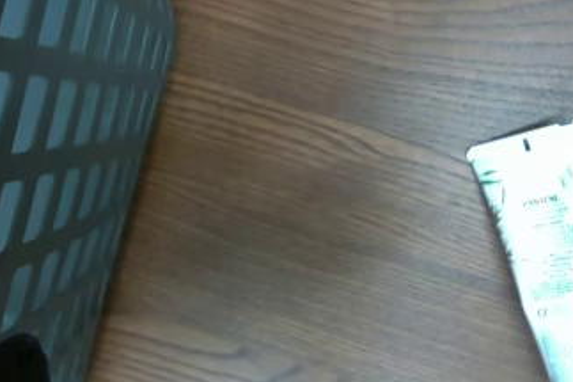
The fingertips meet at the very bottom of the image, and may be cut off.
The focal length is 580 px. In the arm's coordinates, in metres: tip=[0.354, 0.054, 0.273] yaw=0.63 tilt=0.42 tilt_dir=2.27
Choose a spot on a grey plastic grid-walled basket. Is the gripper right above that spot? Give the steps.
Grey plastic grid-walled basket: at (4, 159)
Going straight down, the gripper lands at: (350, 198)
Error right in the picture ≈ -0.108 m
Error up in the picture ≈ 0.030 m
Picture right, in the arm's axes = (cos(yaw), sin(yaw)) = (cos(0.63), sin(0.63)) = (0.808, 0.589)
Picture up, in the arm's axes = (-sin(yaw), cos(yaw)) = (-0.589, 0.808)
Move = error right * picture right + error up * picture up = -0.108 * (0.808, 0.589) + 0.030 * (-0.589, 0.808) = (-0.105, -0.039) m
Target = tip + move = (0.354, 0.054) + (-0.105, -0.039) = (0.249, 0.015) m
Length of the move = sqrt((-0.105)^2 + (-0.039)^2) = 0.112 m
Lined up (within 0.02 m)? 0.112 >= 0.02, so no
